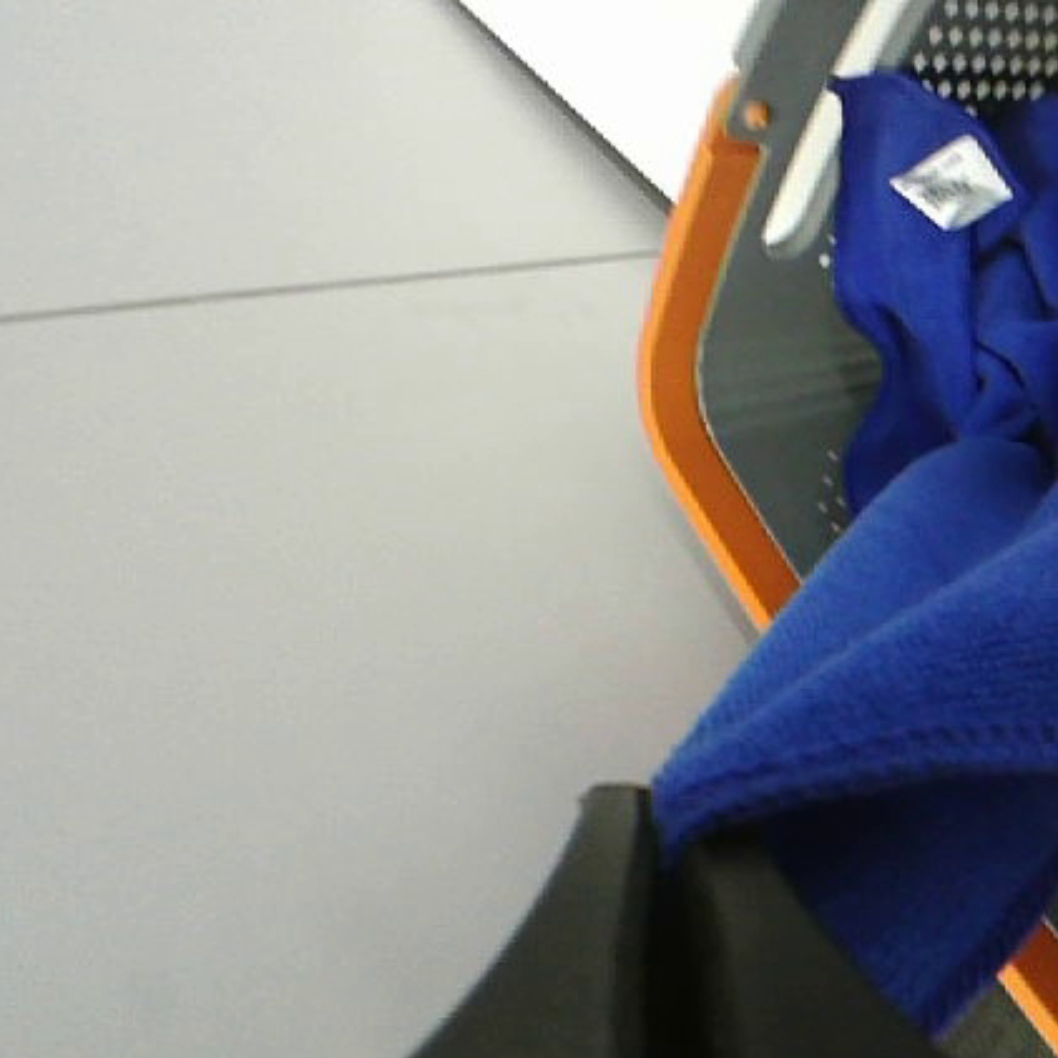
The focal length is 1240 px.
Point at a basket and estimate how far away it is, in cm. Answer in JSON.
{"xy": [692, 478], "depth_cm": 50.5}
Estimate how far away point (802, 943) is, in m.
0.087
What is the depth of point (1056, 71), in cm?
47.2
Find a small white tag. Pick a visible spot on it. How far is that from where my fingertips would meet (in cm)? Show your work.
Where the fingertips would meet: pixel (653, 874), depth ≈ 12.1 cm
Small white tag: pixel (953, 184), depth ≈ 44.6 cm
Ahead = object depth - fingertip depth = 44.6 - 12.1 = 32.5 cm
Right of the fingertips ≈ 10.7 cm
Down from the fingertips ≈ -16.2 cm
Straight-line distance = sqrt(ahead^2 + right^2 + down^2) = sqrt(32.5^2 + 10.7^2 + (-16.2)^2) = 37.9 cm
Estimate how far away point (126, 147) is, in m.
0.705
